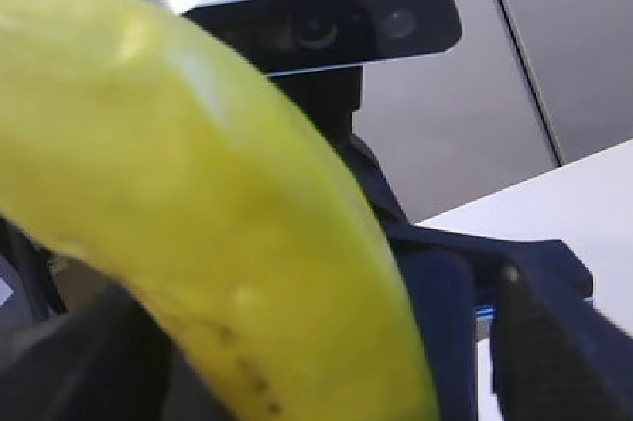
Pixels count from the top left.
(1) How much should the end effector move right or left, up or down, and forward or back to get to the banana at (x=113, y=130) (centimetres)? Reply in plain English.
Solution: Travel 3 cm left, 4 cm up and 2 cm back.
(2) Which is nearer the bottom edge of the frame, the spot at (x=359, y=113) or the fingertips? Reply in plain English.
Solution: The fingertips are nearer the bottom of the frame than the spot at (x=359, y=113).
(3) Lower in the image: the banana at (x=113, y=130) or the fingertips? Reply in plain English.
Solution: The fingertips are lower in the image.
